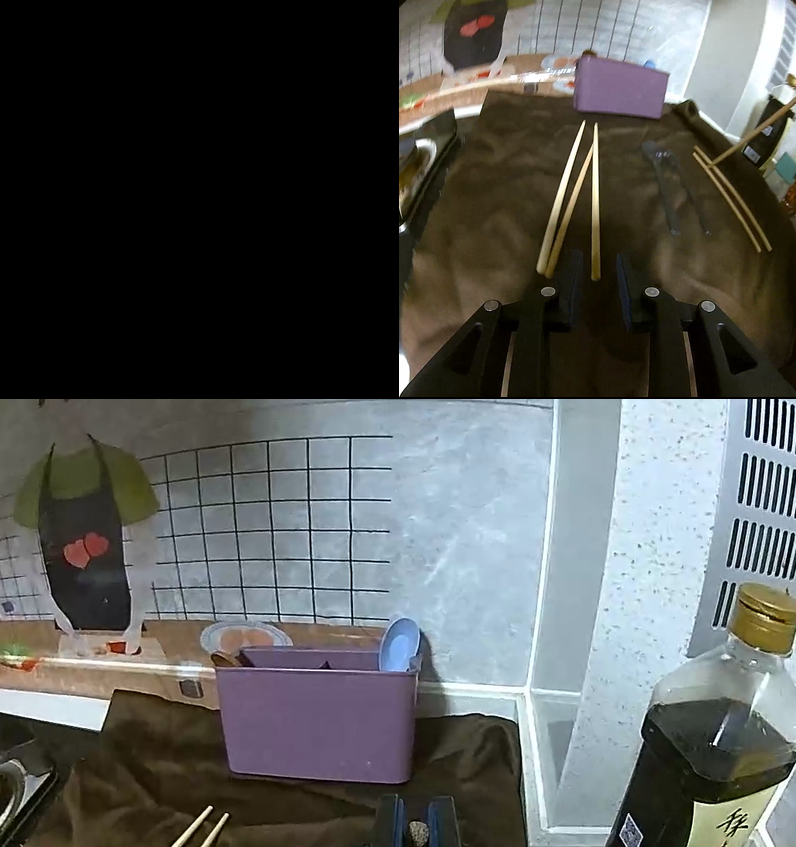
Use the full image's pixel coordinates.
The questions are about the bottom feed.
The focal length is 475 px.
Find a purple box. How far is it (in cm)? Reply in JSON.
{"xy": [319, 713], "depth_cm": 40.7}
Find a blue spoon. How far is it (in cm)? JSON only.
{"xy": [400, 643], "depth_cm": 45.3}
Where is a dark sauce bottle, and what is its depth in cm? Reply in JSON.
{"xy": [689, 782], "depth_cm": 19.1}
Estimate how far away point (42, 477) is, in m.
0.42
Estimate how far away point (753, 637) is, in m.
0.17
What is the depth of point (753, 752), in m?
0.18
